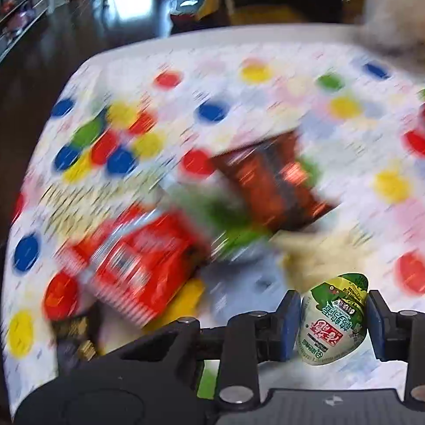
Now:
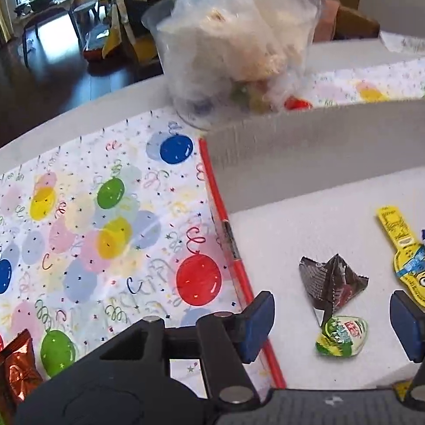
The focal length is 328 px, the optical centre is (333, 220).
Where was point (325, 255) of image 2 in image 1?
out of view
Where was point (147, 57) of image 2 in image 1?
hidden
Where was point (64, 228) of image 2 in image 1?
[286, 94]
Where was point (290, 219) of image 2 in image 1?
out of view
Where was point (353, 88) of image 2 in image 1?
out of view
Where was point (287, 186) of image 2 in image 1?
out of view
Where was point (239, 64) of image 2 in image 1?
out of view
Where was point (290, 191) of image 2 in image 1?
out of view
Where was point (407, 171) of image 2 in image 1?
out of view
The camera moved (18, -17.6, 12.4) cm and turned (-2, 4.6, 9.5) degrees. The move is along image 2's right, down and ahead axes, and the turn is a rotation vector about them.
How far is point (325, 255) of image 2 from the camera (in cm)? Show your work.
Same point in image 1: out of view, so can't triangulate
Depth ≈ 31.4 cm
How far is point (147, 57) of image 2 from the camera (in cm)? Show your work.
Same point in image 1: hidden, so can't triangulate
Depth ≈ 148.6 cm
